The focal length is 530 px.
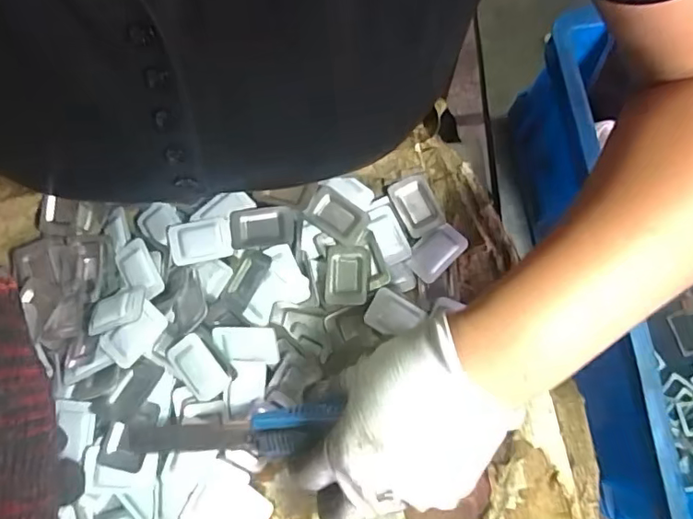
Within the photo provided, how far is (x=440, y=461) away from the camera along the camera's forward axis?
0.828 feet

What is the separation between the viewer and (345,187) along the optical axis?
0.356 m

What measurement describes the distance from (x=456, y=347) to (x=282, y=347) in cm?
12.3

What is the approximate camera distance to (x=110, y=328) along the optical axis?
327mm

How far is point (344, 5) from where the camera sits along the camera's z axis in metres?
0.218

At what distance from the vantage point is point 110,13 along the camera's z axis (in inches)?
8.29

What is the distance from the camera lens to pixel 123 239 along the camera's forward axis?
13.89 inches

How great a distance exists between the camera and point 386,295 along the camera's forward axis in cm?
33.9

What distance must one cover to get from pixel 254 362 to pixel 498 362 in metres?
0.156

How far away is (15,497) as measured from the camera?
0.238 meters

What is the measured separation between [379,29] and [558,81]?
316mm

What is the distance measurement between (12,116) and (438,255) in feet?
0.800

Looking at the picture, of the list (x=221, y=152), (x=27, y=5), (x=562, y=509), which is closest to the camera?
(x=27, y=5)

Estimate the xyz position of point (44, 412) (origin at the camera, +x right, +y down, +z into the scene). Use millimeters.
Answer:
(-141, 72, 248)

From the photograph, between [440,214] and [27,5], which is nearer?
[27,5]

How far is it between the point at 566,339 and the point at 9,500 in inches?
10.22

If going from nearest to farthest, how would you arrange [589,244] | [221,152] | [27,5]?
[27,5] → [589,244] → [221,152]

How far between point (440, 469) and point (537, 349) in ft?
0.245

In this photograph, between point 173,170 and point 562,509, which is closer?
point 173,170

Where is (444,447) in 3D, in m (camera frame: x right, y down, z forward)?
(0.046, 0.089, 0.250)

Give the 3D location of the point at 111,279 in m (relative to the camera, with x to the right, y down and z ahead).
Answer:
(-0.157, 0.013, 0.354)

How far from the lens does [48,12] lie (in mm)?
207
